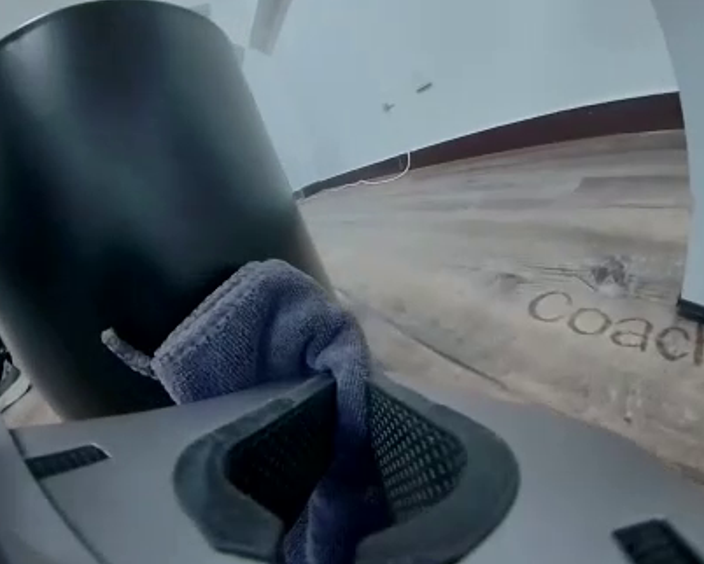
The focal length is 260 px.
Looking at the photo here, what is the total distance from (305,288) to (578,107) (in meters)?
0.863

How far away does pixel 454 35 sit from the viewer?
2.067 feet

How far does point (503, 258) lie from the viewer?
0.242 metres

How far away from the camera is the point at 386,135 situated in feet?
4.027

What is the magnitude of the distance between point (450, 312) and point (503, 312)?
0.138ft

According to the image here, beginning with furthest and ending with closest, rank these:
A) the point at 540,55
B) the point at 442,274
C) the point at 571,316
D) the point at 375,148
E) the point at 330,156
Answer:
the point at 330,156 > the point at 375,148 > the point at 540,55 > the point at 442,274 > the point at 571,316

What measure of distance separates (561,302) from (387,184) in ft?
3.151

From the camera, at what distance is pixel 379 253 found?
39.0cm

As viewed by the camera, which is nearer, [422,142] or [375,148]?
[422,142]

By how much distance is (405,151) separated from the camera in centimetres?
117.5

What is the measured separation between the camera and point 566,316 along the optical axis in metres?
0.151

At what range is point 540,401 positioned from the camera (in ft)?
0.383

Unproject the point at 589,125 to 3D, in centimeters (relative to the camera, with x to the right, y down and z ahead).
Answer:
(63.8, -39.4, 48.1)

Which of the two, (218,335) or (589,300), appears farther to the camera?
(589,300)

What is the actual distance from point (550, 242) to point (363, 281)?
0.214 metres

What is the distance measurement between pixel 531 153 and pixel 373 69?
88.2 cm

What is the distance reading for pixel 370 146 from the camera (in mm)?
1389

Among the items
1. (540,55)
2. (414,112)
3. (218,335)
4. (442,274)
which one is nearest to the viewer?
(218,335)

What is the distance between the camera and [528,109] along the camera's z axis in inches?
23.99

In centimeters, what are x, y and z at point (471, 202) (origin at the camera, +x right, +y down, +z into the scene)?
(21.3, -13.7, 42.7)

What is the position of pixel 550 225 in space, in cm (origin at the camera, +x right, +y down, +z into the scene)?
(22.5, -5.8, 25.2)

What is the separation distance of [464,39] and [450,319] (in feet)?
3.153

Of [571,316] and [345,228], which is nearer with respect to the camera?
[571,316]
